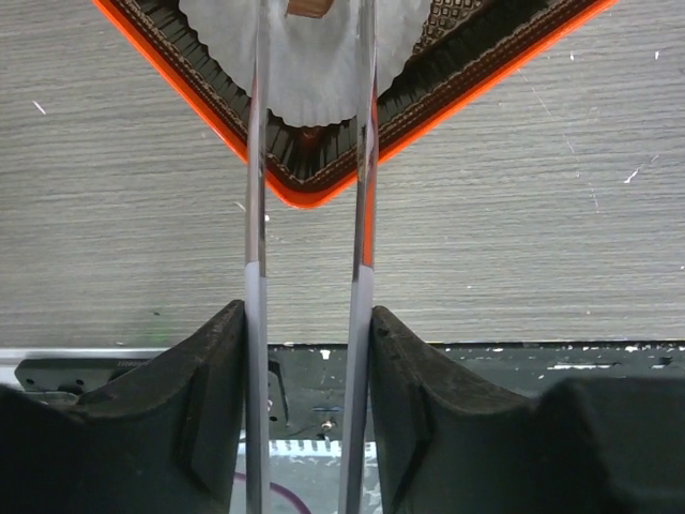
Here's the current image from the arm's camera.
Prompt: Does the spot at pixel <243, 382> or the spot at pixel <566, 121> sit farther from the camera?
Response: the spot at pixel <566, 121>

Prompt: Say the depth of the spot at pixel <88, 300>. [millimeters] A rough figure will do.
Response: around 295 millimeters

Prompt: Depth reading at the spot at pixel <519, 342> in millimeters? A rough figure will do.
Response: around 308 millimeters

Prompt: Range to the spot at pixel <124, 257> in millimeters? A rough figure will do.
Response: around 274 millimeters

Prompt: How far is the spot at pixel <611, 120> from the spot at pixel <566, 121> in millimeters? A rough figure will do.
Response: around 20 millimeters

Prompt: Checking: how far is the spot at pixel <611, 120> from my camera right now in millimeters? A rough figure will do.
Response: around 221 millimeters

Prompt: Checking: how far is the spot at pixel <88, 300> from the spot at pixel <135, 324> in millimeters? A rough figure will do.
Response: around 34 millimeters

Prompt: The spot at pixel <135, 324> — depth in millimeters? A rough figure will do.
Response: around 307 millimeters

